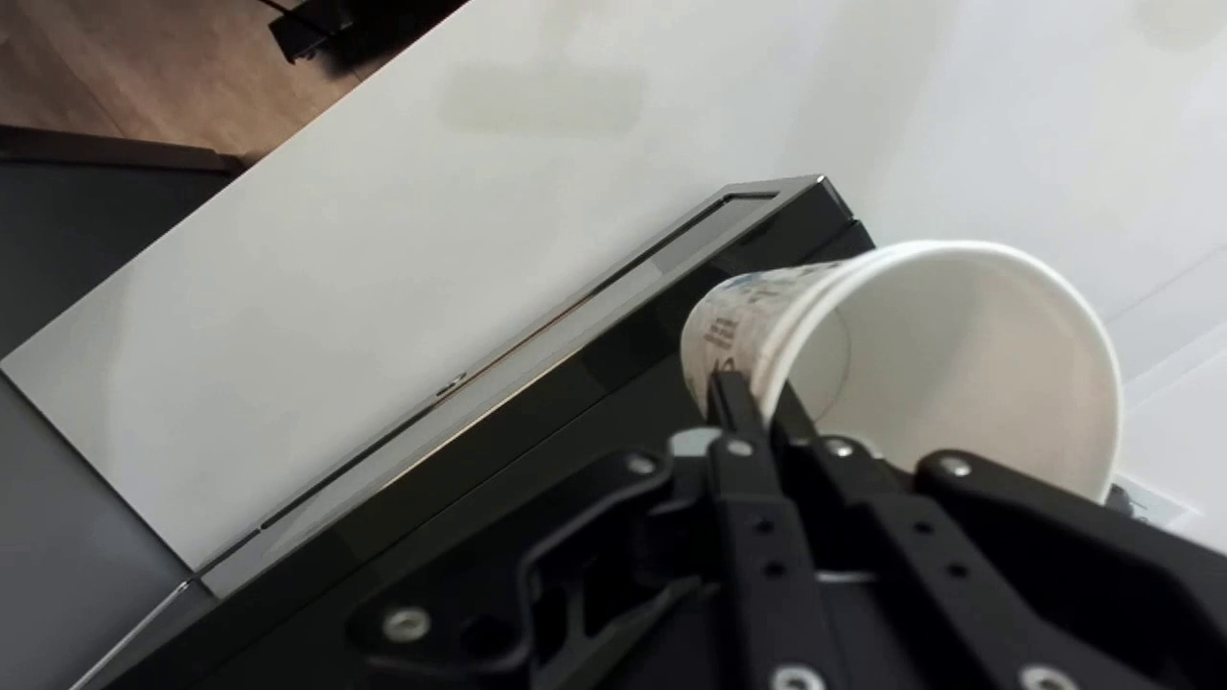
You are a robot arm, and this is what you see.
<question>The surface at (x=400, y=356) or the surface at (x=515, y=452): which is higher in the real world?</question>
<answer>The surface at (x=515, y=452).</answer>
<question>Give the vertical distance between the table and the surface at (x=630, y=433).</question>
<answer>29.8 centimeters.</answer>
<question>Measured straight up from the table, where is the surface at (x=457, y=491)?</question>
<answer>29.7 centimeters.</answer>
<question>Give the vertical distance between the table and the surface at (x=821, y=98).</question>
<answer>0.0 centimeters.</answer>
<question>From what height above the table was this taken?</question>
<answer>66.0 centimeters.</answer>
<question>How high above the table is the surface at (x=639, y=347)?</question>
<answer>29.7 centimeters.</answer>
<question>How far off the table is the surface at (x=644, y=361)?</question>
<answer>29.7 centimeters.</answer>
